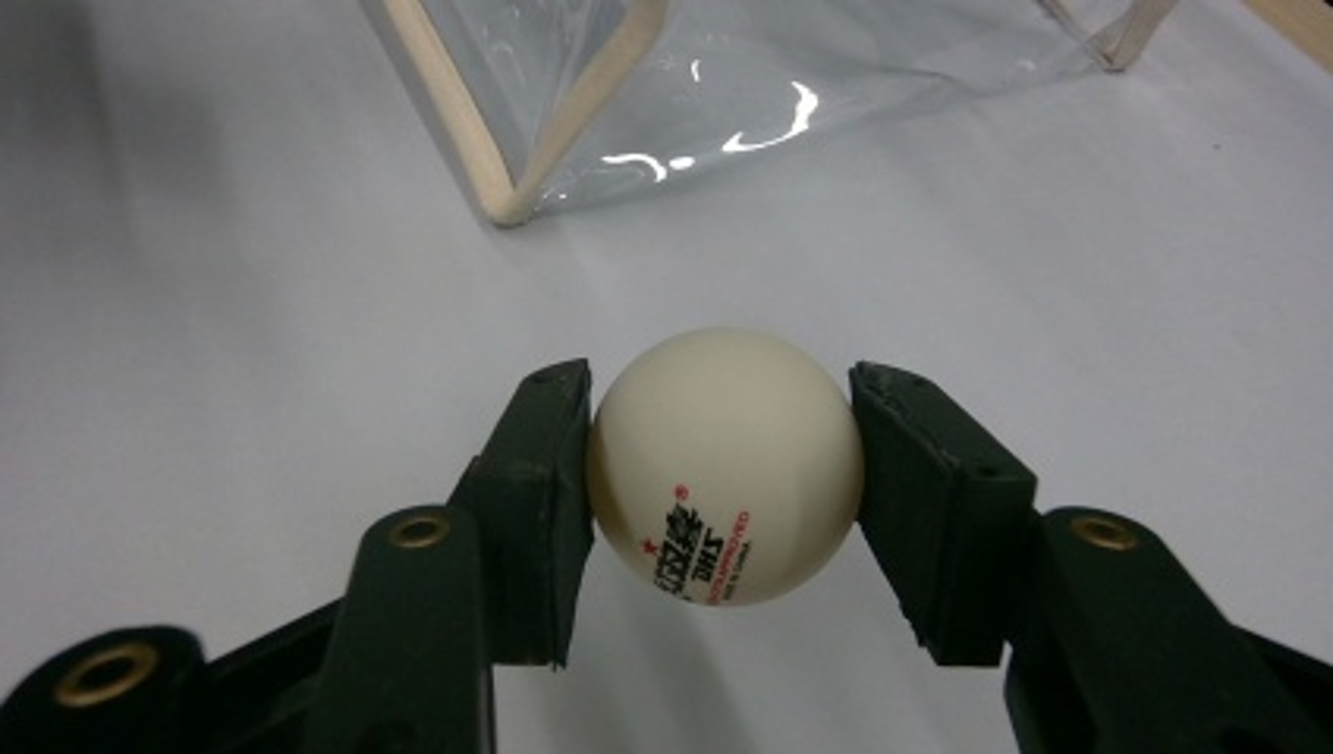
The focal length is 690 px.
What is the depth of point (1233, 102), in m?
0.25
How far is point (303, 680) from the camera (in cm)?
6.4
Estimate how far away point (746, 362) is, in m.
0.08
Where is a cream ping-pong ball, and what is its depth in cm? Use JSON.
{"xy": [724, 438], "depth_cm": 7.0}
